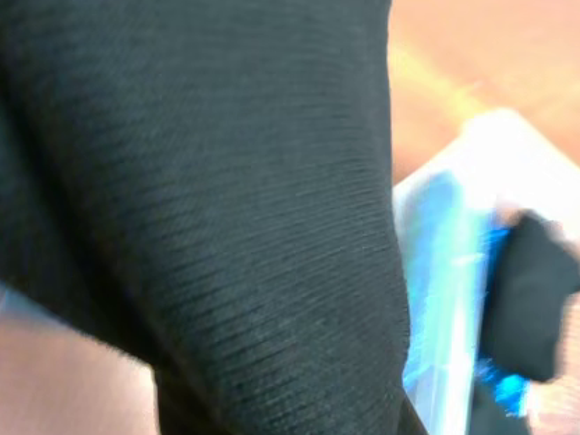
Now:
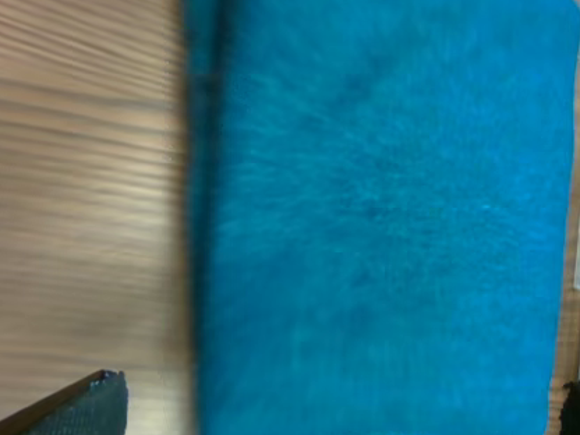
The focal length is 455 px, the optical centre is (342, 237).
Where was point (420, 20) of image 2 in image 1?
out of view
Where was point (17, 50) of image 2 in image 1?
out of view
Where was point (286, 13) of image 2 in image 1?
out of view
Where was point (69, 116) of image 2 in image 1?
out of view
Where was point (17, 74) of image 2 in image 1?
out of view
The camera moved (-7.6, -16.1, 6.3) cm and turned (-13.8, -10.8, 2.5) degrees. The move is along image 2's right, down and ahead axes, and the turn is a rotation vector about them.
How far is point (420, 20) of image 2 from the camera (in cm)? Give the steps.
Same point in image 1: out of view, so can't triangulate
Estimated depth ~ 21.4 cm
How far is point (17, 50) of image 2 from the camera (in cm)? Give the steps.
Same point in image 1: out of view, so can't triangulate
Estimated depth ~ 20.3 cm
